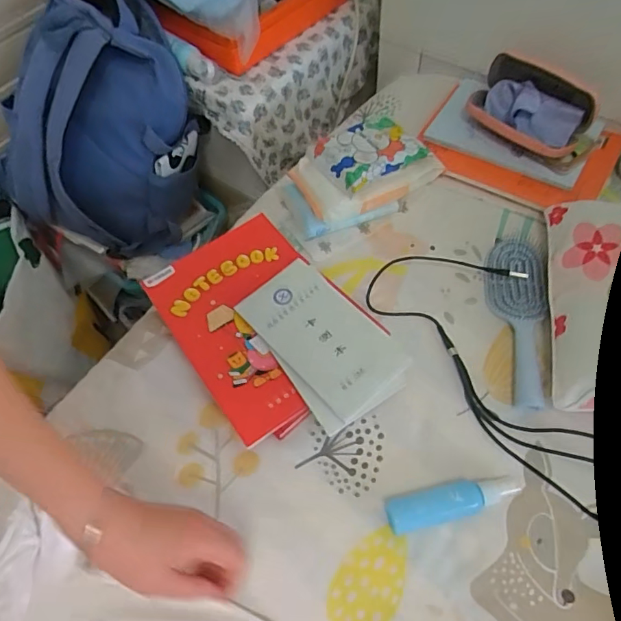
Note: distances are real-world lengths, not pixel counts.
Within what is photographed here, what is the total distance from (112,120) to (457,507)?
0.715 meters

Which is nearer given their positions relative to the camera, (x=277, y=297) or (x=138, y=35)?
(x=277, y=297)

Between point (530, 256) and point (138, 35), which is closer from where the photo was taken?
point (530, 256)

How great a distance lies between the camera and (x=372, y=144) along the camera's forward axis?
2.155ft

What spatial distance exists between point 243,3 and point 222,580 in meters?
0.749

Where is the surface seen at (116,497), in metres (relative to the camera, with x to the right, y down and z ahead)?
(-0.150, 0.144, 0.383)

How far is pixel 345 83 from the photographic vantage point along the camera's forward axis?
94.3 cm

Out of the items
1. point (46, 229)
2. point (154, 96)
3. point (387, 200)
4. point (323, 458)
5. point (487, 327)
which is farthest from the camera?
point (46, 229)

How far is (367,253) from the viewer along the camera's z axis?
646mm

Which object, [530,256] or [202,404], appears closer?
[202,404]

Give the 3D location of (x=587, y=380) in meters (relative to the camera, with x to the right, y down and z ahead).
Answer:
(0.276, 0.070, 0.493)

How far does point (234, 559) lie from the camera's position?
39.4 cm

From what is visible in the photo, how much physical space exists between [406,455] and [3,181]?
859mm

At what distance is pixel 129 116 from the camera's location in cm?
75.5

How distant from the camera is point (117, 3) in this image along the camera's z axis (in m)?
0.739

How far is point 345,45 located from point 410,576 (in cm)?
82.8

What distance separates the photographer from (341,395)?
20.70 inches

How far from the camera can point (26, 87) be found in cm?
79.7

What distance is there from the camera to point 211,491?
51.0 cm

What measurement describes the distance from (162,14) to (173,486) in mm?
694

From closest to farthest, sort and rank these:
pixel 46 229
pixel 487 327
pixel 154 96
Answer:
pixel 487 327 → pixel 154 96 → pixel 46 229

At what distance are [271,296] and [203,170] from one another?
1.616 feet

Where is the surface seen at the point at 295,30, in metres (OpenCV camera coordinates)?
(-0.027, -0.510, 0.902)
